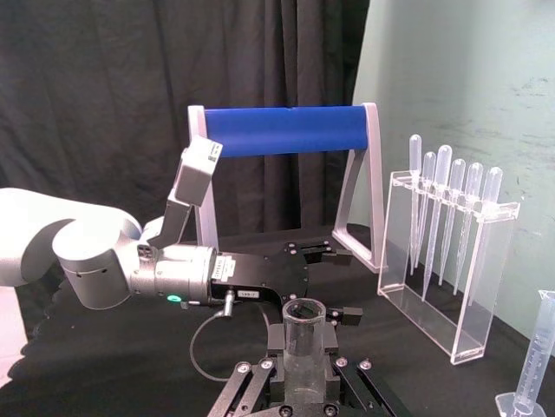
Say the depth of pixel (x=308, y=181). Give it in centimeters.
89.4
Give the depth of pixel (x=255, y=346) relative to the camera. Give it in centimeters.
42.8
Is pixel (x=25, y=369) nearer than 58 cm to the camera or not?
Yes.
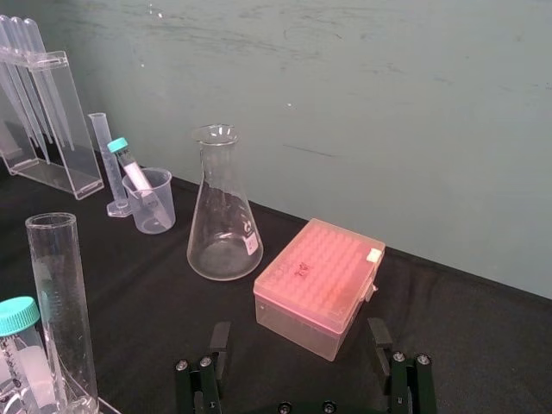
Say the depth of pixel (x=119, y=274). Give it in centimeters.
37.4
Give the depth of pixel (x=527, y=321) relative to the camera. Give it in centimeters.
34.2
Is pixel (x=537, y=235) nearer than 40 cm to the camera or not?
No.
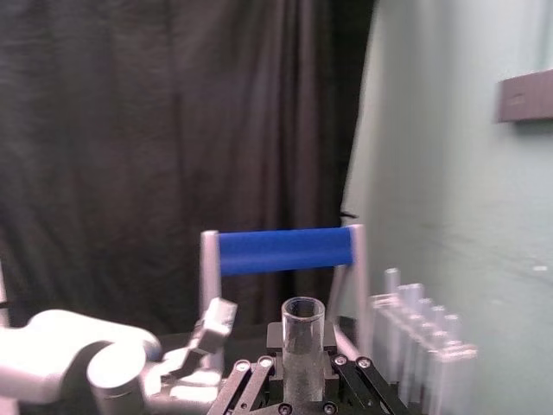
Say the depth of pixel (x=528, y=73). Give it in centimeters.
64.0
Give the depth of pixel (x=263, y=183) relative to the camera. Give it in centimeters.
98.6
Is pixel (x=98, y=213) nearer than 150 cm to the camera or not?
Yes.
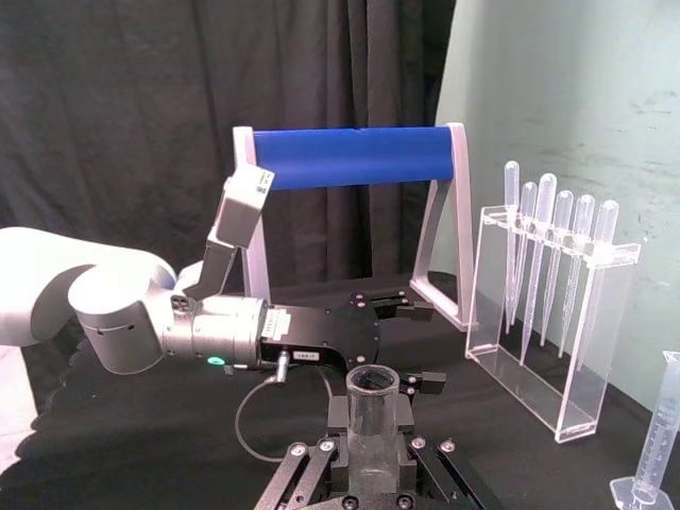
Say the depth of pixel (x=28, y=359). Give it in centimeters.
116.6
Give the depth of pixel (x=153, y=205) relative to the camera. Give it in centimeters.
113.3
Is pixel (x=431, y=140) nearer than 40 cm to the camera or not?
No.
